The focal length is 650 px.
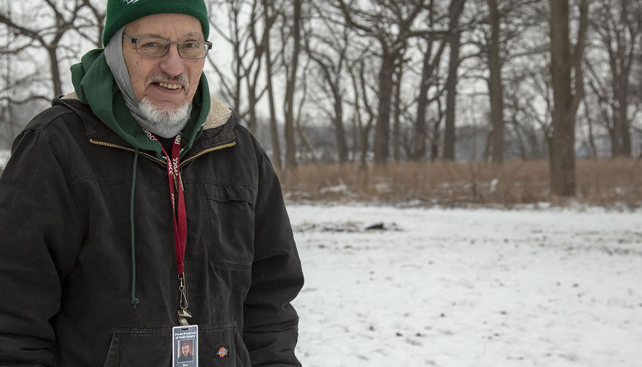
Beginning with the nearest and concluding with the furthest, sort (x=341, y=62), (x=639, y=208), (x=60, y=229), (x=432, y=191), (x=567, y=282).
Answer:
(x=60, y=229) < (x=567, y=282) < (x=639, y=208) < (x=432, y=191) < (x=341, y=62)

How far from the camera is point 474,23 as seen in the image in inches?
988

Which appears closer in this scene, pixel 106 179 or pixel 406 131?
pixel 106 179

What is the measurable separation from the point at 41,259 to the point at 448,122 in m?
28.5

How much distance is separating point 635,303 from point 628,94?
41.8 meters

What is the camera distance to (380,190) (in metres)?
18.0

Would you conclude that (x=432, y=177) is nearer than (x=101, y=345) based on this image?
No

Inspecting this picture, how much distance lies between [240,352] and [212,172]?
0.52m

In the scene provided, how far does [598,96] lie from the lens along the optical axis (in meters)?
42.9

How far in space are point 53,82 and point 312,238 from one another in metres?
14.1

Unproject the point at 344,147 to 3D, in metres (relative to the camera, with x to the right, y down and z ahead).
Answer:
(1.54, -2.37, 42.96)

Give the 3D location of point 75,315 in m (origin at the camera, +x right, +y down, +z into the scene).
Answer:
(-0.62, 0.33, 1.63)

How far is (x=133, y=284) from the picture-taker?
1621mm

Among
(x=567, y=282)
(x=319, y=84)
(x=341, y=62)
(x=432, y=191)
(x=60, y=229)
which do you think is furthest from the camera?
(x=319, y=84)

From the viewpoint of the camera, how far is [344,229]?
38.6 ft

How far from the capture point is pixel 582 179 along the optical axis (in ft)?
52.6

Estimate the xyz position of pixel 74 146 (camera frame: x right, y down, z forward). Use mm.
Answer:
(-622, -93, 1629)

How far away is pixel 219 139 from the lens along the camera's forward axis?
1875 mm

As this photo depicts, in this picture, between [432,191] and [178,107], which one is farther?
[432,191]

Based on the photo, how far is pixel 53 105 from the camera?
1.74m

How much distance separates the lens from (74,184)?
1613mm

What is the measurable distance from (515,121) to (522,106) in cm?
362

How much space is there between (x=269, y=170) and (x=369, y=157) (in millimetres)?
45732
